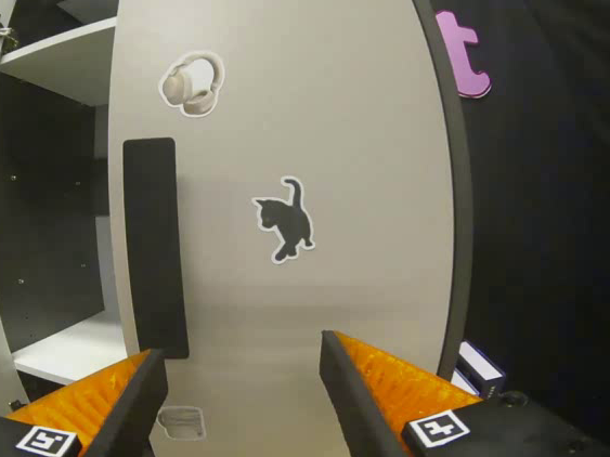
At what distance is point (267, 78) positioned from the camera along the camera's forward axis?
0.229m

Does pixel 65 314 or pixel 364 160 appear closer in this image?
pixel 364 160

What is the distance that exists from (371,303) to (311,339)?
0.053 meters

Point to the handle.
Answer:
(155, 246)

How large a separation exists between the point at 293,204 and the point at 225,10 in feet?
0.606

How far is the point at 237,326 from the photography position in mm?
243

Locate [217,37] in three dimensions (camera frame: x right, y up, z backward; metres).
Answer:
(-0.061, 0.166, -0.221)

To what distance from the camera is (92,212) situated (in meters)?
0.554

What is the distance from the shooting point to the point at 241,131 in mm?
230

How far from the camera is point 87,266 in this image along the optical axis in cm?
53.2

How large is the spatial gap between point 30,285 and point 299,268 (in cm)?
41.2

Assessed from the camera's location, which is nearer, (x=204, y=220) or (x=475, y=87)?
(x=204, y=220)

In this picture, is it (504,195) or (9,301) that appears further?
(504,195)

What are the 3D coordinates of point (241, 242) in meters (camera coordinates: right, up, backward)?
(-0.044, -0.011, -0.237)

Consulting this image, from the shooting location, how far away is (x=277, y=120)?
0.232 metres

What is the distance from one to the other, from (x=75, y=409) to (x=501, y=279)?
0.921m

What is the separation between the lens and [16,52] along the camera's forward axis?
26.5 centimetres

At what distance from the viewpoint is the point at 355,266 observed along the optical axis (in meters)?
0.247
